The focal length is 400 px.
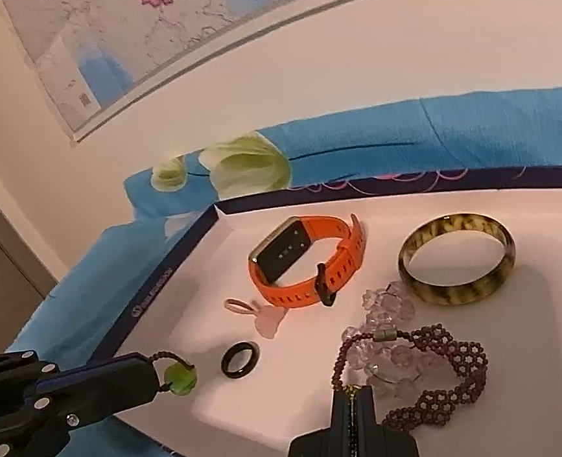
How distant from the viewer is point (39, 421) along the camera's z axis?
4.40 inches

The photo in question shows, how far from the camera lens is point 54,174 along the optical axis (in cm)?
79.1

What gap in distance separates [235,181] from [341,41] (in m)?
0.194

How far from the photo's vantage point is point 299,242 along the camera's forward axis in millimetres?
257

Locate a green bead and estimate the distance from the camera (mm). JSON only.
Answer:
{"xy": [181, 378], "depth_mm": 162}

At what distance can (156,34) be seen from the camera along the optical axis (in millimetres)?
386

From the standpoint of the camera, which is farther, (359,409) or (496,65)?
(496,65)

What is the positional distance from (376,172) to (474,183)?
0.116 meters

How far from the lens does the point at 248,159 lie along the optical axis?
0.406 metres

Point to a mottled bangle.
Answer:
(456, 261)

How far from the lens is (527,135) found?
226mm

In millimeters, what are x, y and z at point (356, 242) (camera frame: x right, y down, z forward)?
(43, 8, 225)

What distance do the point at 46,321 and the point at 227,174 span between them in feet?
0.920

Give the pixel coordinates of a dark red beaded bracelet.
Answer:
[437,374]

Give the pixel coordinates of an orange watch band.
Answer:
[310, 264]

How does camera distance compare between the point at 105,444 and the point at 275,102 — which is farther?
the point at 275,102

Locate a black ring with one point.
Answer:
(240, 360)

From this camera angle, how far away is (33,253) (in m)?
1.193

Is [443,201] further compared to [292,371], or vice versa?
[443,201]

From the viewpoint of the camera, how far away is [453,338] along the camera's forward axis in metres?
0.143

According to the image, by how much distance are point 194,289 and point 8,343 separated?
1.230 meters

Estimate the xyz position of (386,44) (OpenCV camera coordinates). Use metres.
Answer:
(0.073, -0.145, 0.276)
